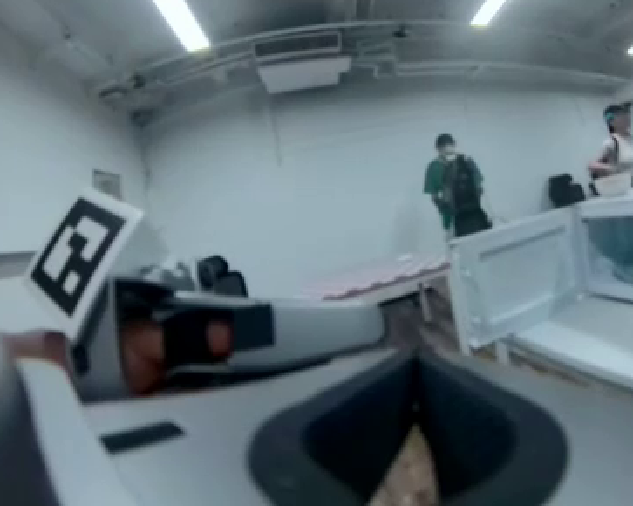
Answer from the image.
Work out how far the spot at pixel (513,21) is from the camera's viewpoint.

About 2.31 m.

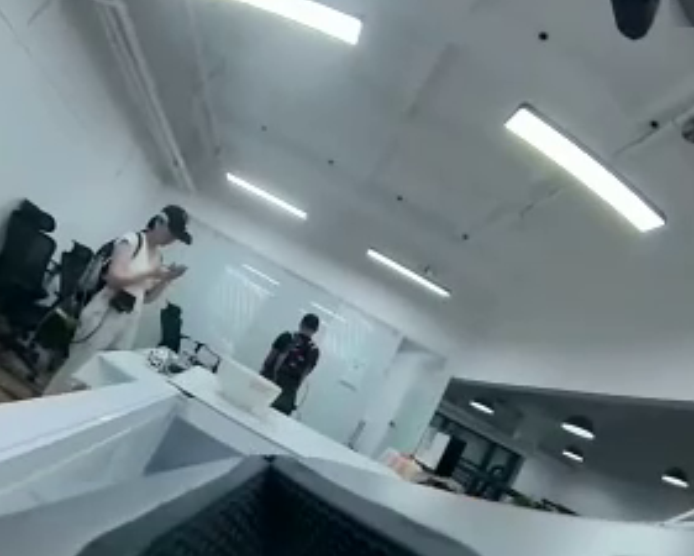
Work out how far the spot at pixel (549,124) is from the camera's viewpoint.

About 1.94 m.

